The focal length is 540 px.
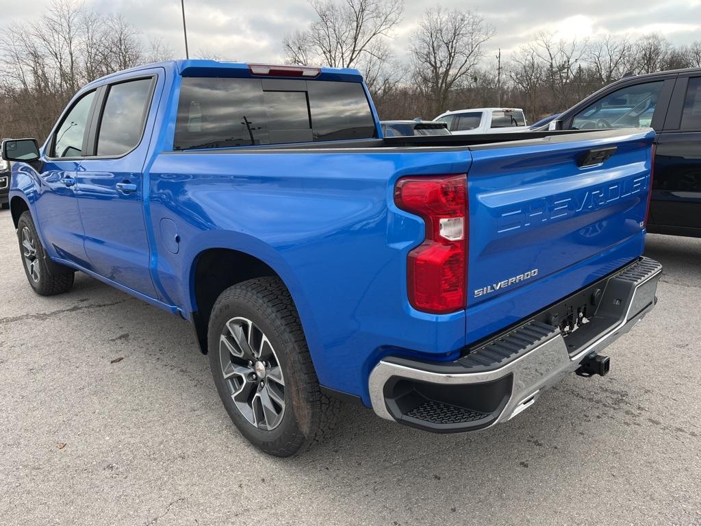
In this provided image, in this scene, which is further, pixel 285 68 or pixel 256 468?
pixel 285 68

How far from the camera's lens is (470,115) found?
50.2 ft

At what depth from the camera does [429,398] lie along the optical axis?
2.00 m

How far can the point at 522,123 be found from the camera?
53.0 feet

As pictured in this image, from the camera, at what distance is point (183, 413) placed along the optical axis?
3.13 meters

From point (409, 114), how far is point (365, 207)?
39688 millimetres

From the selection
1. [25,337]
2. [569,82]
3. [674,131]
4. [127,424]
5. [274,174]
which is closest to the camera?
[274,174]

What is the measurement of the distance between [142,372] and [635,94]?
5540 millimetres

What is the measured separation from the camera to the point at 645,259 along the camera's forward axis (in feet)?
10.1

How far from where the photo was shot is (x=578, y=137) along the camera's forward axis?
8.07ft

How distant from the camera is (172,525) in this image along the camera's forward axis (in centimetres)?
224

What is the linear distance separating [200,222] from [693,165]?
186 inches

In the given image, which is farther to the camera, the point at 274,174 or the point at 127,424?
the point at 127,424

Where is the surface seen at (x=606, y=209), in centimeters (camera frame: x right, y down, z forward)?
(119, -25, 252)

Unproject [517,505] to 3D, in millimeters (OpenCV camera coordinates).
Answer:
(703, 1023, 2285)

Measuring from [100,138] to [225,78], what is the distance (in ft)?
3.68

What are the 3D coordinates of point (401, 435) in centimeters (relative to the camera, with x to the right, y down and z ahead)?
(27, 90, 284)

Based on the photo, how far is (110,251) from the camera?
3.69 meters

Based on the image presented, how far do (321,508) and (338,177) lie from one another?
55.3 inches

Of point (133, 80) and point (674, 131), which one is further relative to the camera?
point (674, 131)

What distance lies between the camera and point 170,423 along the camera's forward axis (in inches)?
119

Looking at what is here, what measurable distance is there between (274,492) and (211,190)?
4.63 ft

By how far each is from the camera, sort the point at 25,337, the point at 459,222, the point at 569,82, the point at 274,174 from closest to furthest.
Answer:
the point at 459,222 → the point at 274,174 → the point at 25,337 → the point at 569,82
